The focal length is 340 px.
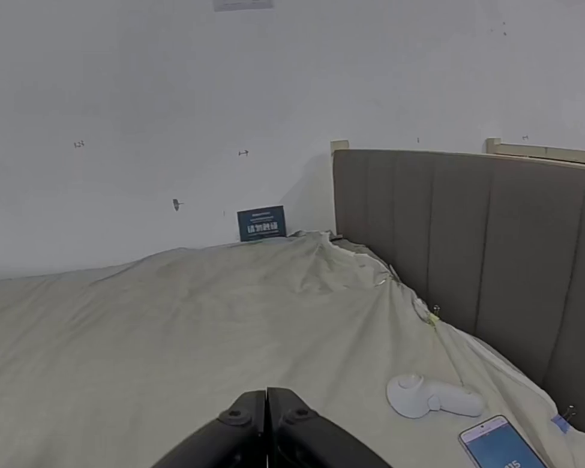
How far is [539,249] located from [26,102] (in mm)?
1536

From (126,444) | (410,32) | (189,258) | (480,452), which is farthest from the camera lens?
(410,32)

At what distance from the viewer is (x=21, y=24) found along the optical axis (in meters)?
0.88

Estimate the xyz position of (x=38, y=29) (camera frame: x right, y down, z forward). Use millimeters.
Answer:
(-953, -798, 907)

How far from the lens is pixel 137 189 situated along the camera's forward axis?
3.789ft

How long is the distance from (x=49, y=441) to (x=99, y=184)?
97.8 centimetres

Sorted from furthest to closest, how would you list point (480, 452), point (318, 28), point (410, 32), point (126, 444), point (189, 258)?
point (410, 32) > point (318, 28) > point (189, 258) > point (126, 444) > point (480, 452)

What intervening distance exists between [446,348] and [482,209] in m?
0.22

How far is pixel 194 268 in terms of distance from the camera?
98.7 centimetres

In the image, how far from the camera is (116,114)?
107.6cm

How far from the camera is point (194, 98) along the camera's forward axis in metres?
1.13

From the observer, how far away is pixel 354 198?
1.01 meters

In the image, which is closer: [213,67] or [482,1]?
[213,67]

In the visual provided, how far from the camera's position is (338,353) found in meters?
0.53

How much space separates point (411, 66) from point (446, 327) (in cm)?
118.4

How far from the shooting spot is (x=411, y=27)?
1245mm

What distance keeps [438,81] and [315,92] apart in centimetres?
58.2

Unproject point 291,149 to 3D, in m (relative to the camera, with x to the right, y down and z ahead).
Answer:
(-0.001, -0.319, 1.258)

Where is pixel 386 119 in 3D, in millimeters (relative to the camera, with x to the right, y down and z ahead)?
(387, -468, 1315)

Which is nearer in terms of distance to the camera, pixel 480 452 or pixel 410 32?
pixel 480 452

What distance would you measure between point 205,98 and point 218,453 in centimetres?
123.7

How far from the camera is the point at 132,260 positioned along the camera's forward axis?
3.948ft

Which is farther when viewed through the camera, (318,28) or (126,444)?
(318,28)
